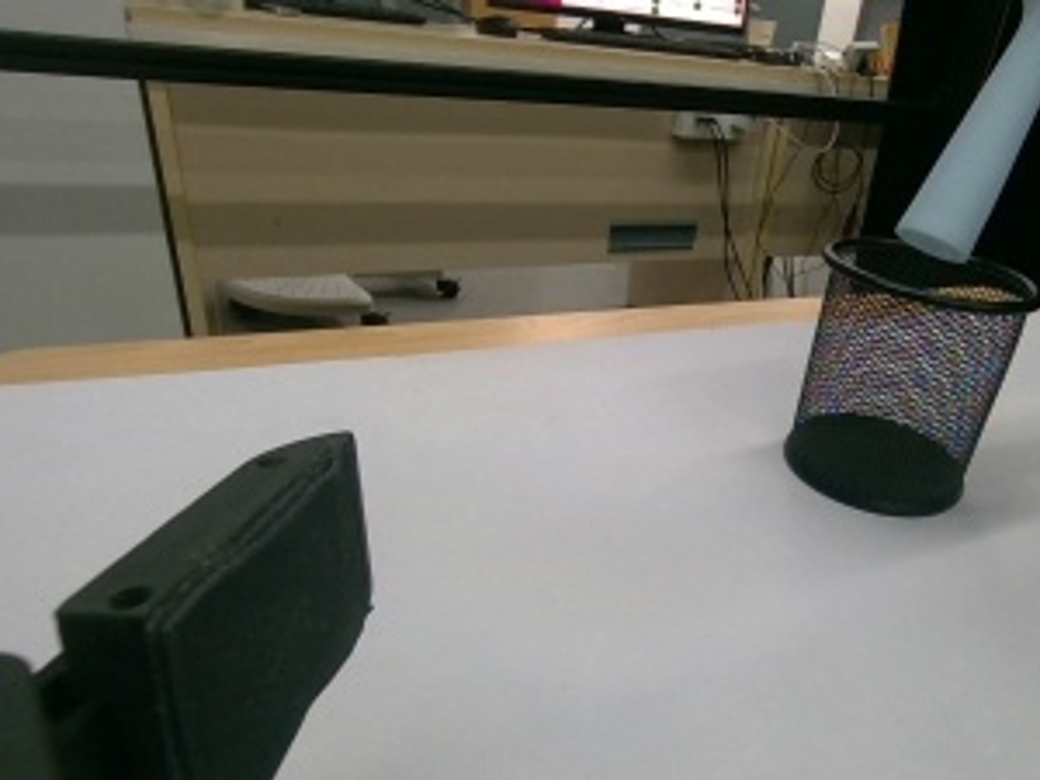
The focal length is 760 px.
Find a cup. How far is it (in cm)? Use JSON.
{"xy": [923, 317], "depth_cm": 28.4}
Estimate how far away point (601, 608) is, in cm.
25.2
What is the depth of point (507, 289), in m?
2.288
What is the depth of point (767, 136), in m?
1.569
